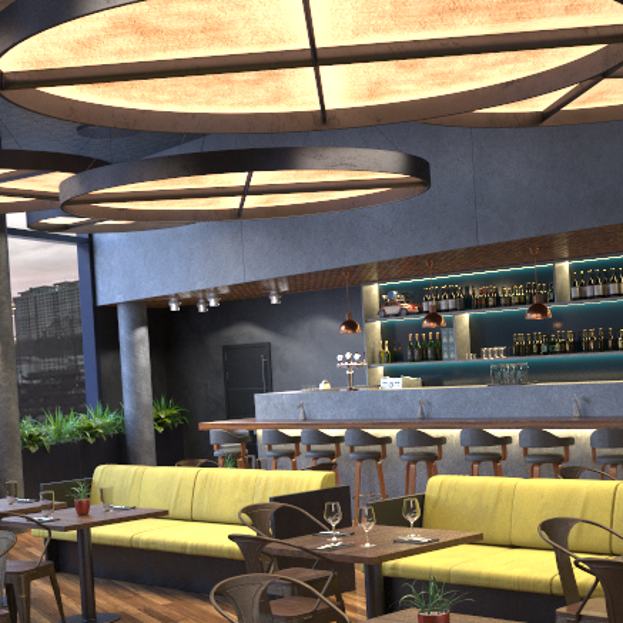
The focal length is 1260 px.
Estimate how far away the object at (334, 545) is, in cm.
675.4
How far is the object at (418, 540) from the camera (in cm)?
679.9
